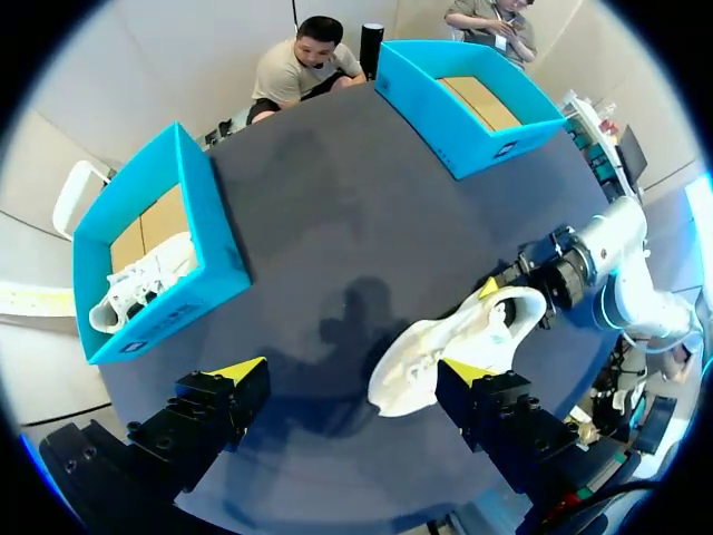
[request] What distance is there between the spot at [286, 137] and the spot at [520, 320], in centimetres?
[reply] 53.0 centimetres
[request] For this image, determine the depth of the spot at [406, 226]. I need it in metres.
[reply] 0.376 metres
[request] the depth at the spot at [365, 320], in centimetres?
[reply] 35.1 centimetres
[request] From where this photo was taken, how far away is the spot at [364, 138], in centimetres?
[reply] 40.3 centimetres
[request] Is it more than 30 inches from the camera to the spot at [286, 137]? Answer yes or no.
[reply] no
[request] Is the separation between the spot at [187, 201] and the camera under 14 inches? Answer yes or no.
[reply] yes
